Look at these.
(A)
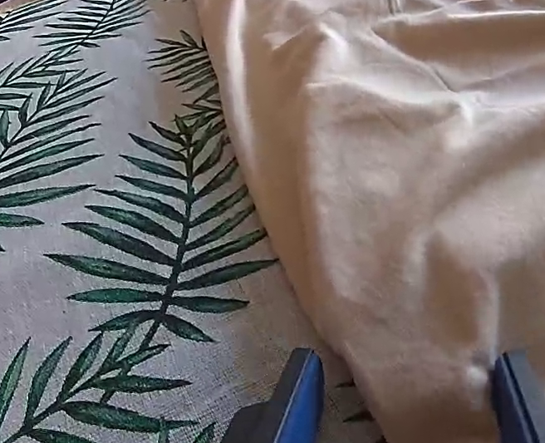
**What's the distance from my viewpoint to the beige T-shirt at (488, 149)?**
6.1 inches.

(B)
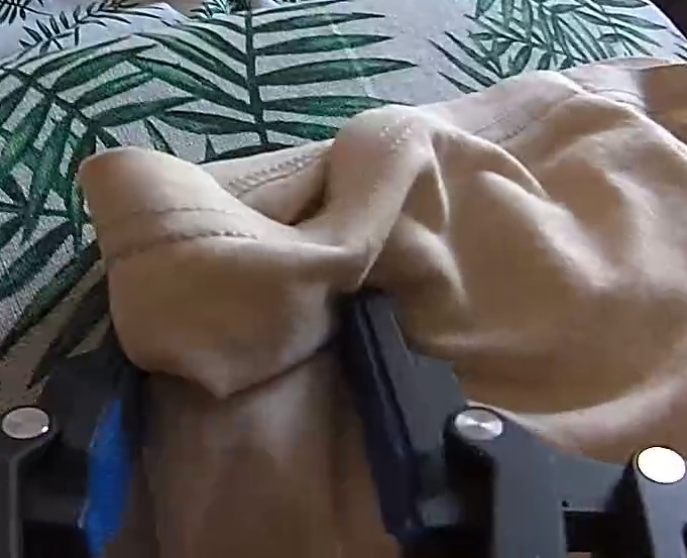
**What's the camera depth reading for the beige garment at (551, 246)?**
4.9 inches.

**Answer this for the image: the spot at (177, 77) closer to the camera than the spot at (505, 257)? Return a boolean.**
False

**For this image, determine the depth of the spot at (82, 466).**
3.0 inches.

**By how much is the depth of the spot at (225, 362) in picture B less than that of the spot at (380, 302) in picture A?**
1.2 inches.

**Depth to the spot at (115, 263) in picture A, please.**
6.3 inches.

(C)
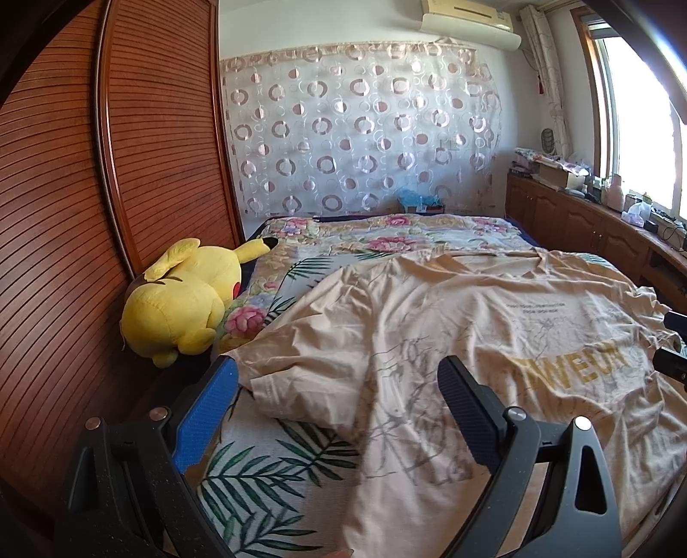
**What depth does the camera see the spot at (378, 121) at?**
65.4 inches.

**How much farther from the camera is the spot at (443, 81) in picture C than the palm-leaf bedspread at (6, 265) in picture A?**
49.9 inches.

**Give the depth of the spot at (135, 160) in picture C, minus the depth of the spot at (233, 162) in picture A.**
12.6 inches.

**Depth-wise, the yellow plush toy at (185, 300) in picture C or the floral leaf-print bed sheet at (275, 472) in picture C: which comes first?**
The floral leaf-print bed sheet.

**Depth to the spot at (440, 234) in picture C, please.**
46.9 inches.

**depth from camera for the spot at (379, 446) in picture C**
5.9 inches.

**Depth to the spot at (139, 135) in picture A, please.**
8.1 inches.

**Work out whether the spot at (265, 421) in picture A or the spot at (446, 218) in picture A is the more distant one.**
The spot at (446, 218) in picture A.

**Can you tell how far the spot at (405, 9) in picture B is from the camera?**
7.9 inches.

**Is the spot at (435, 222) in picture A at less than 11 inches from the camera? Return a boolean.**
True

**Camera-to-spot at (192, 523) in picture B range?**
3.9 inches.

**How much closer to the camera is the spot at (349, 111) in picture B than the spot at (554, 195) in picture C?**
42.3 inches.

